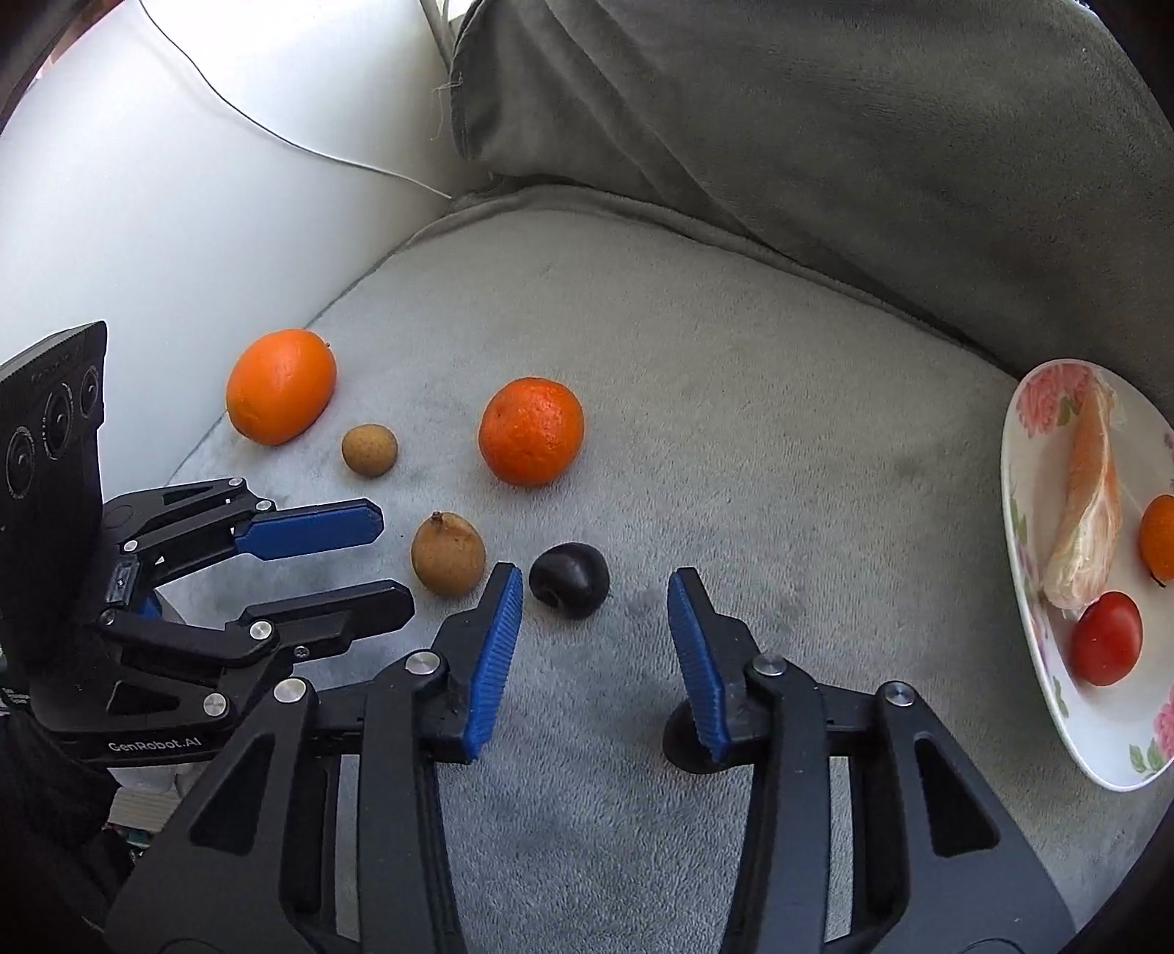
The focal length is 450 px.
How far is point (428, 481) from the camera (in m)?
0.187
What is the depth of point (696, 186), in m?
0.222
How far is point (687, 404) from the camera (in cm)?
17.8
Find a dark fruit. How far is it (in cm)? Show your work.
Location: (569, 577)
Endpoints: (538, 557), (606, 597)
Size in pixels = sqrt((606 - 538)^2 + (597 - 557)^2) = 79 px
True size ≈ 2.4 cm
Depth = focal length * true size / size in pixels = 450 * 2.4 / 79 = 13.7 cm
